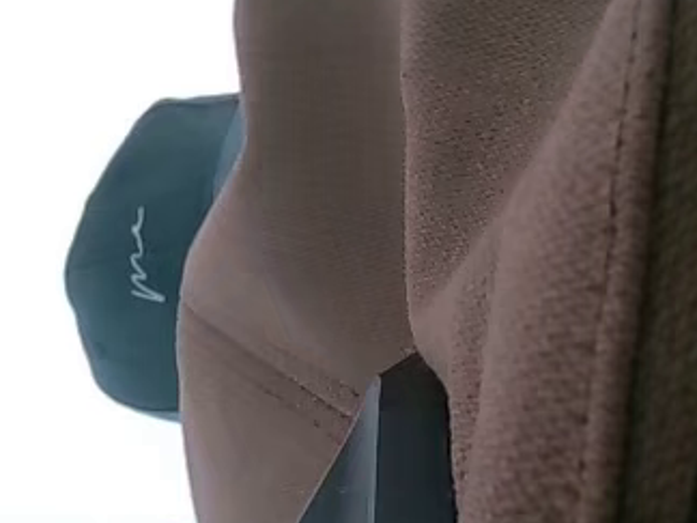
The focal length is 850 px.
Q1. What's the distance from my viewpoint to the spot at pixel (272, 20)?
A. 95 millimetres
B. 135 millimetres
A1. B

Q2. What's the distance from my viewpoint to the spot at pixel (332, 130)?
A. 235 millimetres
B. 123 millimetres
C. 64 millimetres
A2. B

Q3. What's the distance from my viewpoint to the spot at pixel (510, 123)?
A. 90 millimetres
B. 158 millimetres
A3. A

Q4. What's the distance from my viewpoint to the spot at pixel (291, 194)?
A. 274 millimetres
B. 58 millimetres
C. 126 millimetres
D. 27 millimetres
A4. C

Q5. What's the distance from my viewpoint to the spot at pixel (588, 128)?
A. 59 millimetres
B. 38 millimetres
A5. A

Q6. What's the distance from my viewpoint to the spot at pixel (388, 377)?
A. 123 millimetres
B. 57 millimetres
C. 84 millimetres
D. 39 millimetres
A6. C

